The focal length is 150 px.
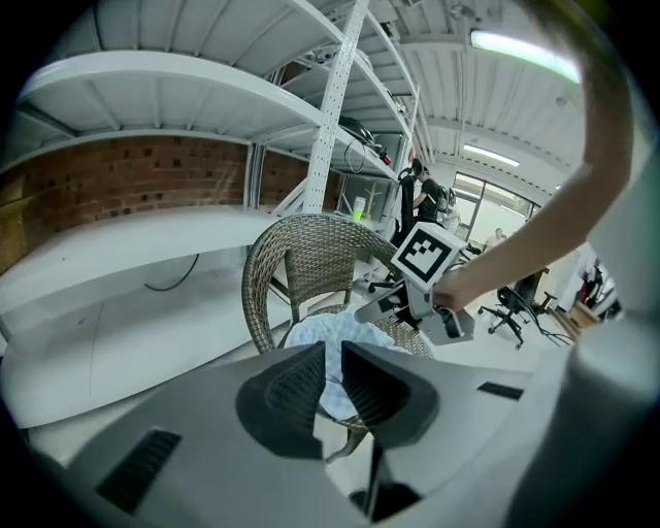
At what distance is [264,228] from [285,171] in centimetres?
86.9

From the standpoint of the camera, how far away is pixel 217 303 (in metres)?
0.690

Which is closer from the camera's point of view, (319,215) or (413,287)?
(413,287)

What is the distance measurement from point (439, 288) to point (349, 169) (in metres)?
1.420

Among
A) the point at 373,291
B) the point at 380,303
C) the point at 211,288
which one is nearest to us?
the point at 380,303

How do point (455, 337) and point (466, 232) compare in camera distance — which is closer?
point (455, 337)

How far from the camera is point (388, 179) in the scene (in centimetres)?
122.9

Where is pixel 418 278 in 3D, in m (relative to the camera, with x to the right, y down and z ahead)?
(0.113, 0.015, 0.179)

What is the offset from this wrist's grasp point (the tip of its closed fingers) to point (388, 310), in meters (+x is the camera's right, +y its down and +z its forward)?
(0.088, 0.017, 0.124)

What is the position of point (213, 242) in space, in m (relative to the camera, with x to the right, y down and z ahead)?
(-0.306, -0.065, 0.363)

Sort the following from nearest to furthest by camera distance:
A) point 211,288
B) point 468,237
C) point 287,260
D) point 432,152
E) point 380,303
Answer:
point 380,303 < point 287,260 < point 211,288 < point 432,152 < point 468,237

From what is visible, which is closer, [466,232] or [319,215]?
[319,215]

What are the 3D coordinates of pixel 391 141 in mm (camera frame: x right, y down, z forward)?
(592, -1172, 1165)

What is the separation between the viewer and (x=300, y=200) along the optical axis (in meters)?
0.604

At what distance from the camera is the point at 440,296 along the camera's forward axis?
18.4 cm

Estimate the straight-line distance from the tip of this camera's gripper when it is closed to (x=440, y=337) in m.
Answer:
0.168

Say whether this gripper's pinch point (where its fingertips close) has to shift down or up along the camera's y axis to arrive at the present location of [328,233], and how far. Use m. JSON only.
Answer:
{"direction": "up", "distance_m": 0.161}

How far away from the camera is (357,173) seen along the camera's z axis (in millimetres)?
1371

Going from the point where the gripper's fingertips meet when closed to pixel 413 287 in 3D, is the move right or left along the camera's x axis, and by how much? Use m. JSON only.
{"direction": "right", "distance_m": 0.103}

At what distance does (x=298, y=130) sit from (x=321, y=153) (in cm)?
17.8

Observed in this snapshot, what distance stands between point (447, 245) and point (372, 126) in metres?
1.509

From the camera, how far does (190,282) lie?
74.8 centimetres

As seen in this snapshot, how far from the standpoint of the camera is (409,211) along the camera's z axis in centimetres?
94.7

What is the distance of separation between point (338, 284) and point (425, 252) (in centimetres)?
39.7

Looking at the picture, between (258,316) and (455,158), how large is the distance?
5693mm

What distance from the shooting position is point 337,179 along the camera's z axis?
1.546 meters

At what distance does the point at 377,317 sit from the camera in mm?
247
